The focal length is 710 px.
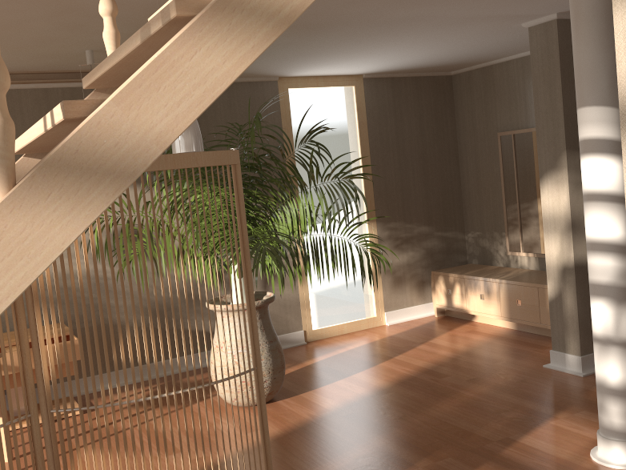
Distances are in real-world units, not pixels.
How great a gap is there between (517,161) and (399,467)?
373cm

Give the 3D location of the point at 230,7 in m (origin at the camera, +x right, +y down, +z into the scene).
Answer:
(-0.14, -0.39, 1.22)

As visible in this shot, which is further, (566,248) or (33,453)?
(566,248)

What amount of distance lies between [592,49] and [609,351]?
4.63 ft

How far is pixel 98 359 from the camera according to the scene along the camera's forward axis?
2.25 metres

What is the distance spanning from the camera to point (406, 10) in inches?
160

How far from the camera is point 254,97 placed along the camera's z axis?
6.17m

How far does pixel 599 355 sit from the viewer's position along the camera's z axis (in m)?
3.43

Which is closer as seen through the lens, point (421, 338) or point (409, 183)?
point (421, 338)

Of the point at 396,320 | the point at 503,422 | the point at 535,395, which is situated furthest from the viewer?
the point at 396,320

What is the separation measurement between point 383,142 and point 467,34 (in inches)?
75.3

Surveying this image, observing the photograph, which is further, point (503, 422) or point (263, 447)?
point (503, 422)

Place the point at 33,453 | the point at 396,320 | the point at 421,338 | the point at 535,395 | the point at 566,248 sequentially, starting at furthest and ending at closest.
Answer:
the point at 396,320
the point at 421,338
the point at 566,248
the point at 535,395
the point at 33,453

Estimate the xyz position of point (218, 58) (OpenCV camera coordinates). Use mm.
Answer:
(-163, -302, 1212)

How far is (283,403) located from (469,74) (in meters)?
3.87

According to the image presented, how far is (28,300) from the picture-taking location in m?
2.23

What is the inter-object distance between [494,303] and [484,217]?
1.12 m

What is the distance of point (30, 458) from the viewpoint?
4267 mm

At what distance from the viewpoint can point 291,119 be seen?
20.9 ft

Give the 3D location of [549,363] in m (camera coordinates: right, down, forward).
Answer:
(1.69, 0.92, 5.09)

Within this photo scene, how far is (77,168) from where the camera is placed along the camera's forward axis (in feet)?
3.63

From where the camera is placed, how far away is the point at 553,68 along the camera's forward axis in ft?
15.4

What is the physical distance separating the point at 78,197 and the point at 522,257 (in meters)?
6.03
